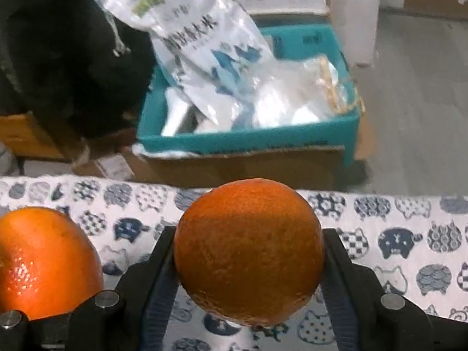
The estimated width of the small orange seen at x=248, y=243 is 5 cm.
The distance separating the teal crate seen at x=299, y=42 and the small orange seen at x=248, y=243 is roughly 63 cm.
